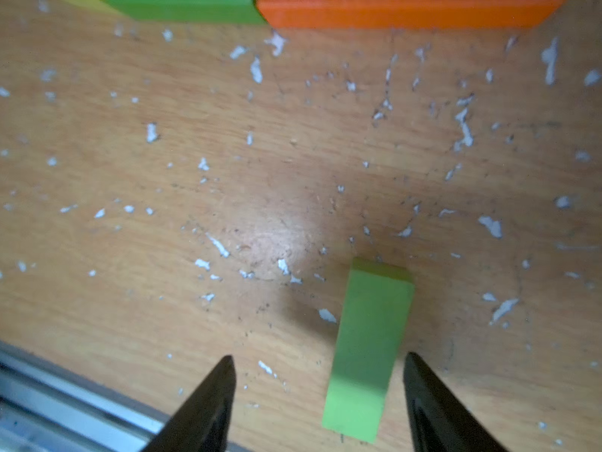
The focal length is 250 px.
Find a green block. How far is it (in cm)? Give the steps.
Location: (381, 287)
Edge pixels: (336, 343), (395, 357)
Span in the image = √((395 - 336)² + (357 - 343)²) = 61 px
True span ≈ 2.4 cm
Distance = focal length · true span / span in the image = 250 · 2.4 / 61 = 9.8 cm
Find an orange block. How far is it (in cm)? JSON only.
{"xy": [411, 16], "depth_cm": 8.0}
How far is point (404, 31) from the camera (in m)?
0.087
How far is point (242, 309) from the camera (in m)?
0.126
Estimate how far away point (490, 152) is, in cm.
9.0
